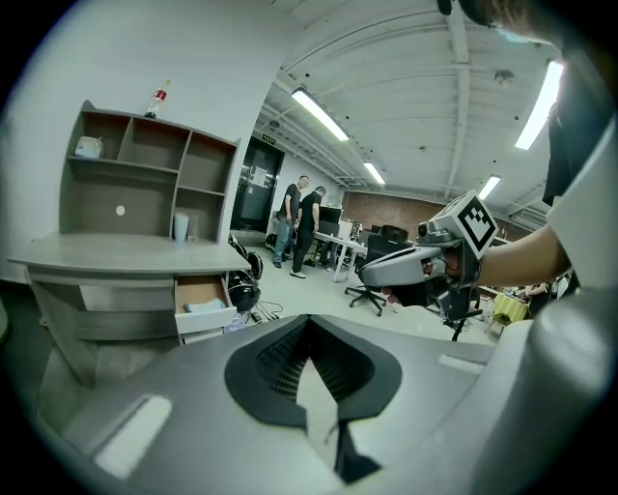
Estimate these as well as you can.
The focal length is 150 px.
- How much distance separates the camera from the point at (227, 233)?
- ~89 cm
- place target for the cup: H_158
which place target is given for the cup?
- H_158
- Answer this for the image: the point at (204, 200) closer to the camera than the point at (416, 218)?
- yes
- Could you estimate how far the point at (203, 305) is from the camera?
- ~44 cm
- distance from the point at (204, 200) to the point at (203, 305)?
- ~60 cm
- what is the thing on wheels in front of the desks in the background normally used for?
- it's an office chair, used for sitting on at a desk.
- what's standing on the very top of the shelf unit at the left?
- a bottle with a red label
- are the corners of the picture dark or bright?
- most of the corners are dark, like the edge of a fisheye lens.
